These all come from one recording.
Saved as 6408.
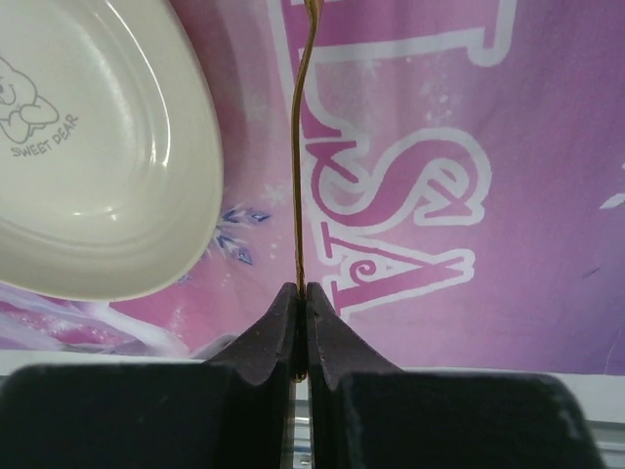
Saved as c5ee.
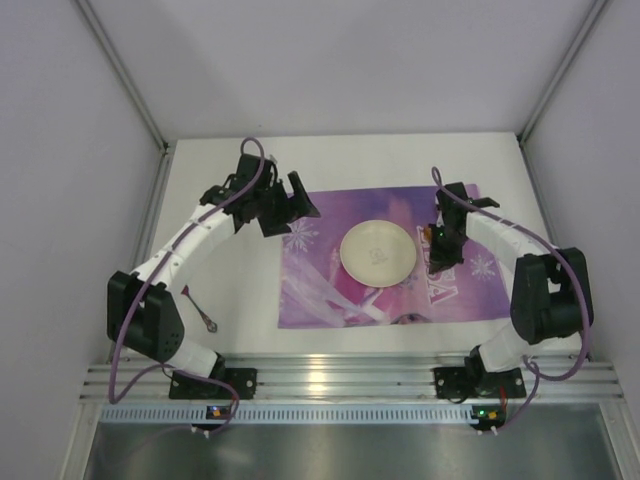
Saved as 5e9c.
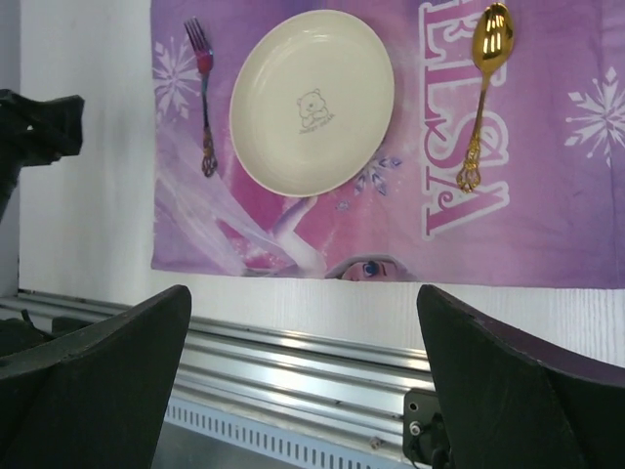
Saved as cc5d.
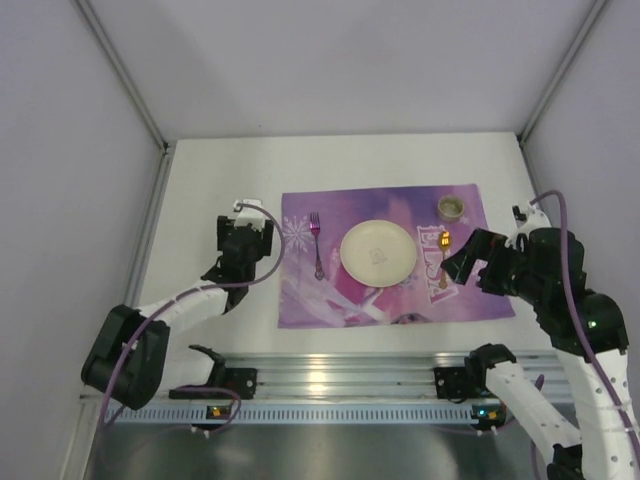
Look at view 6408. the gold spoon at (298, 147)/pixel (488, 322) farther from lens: pixel (488, 322)
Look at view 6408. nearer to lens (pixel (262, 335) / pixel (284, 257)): pixel (262, 335)
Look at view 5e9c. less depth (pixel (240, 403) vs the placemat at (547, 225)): the placemat at (547, 225)
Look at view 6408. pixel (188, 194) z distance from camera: 7 inches
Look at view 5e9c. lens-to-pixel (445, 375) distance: 5 inches
